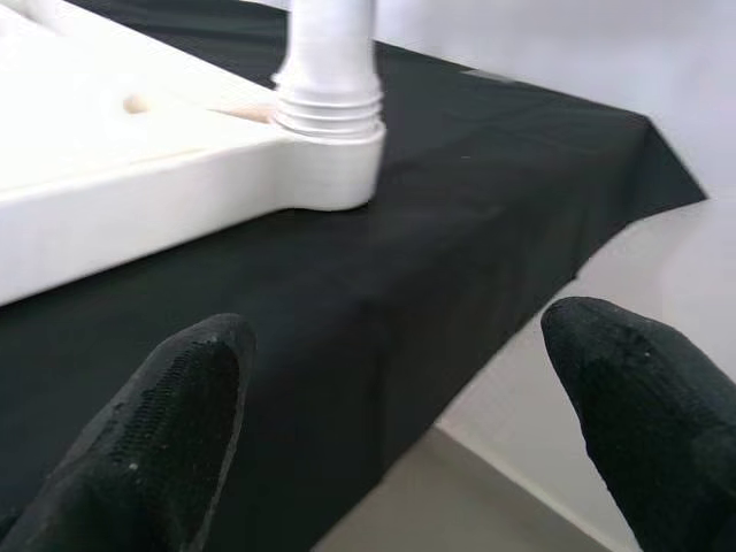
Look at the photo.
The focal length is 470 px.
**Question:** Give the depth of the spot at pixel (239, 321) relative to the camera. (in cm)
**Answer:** approx. 9.7 centimeters

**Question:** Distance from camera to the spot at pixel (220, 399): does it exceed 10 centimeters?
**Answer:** no

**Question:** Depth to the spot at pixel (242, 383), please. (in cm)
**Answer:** approx. 9.2 centimeters

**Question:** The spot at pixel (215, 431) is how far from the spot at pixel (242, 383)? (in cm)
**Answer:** approx. 1.4 centimeters

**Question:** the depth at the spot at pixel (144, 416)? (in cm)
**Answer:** approx. 6.4 centimeters

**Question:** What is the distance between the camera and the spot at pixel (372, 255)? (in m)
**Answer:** approx. 0.227 meters

